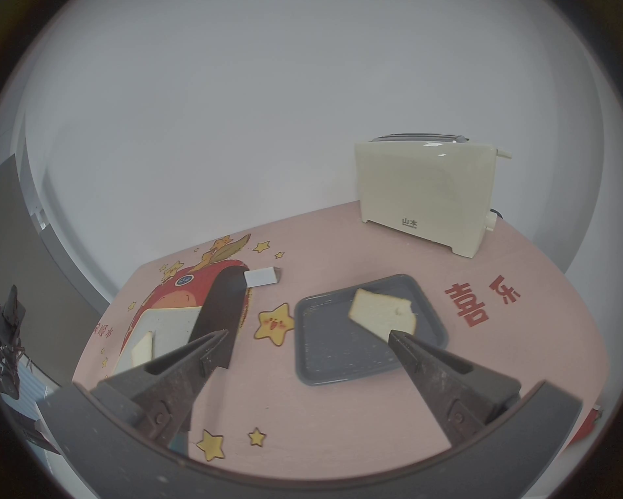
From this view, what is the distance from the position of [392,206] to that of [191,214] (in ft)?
1.713

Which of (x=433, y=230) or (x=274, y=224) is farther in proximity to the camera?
(x=274, y=224)

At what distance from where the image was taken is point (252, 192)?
41.4 cm

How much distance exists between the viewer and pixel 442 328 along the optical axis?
0.141 m

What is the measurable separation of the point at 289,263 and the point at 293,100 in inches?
13.53

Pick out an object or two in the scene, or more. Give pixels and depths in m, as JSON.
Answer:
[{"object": "dark grey plate", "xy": [324, 375], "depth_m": 0.148}]

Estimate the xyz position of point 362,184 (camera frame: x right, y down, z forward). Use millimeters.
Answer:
(95, -121, 296)

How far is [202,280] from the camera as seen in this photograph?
13.07 inches

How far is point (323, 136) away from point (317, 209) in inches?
7.24

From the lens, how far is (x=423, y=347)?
0.068 metres

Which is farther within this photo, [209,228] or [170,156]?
[209,228]

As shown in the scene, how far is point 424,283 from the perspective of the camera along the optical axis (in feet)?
0.660

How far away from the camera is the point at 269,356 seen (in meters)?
0.178

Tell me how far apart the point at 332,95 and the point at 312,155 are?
14.4 cm

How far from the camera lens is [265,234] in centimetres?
41.7

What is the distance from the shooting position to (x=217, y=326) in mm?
185

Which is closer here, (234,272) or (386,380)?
(386,380)

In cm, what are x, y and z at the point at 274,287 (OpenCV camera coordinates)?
(-6.0, 6.1, 26.7)
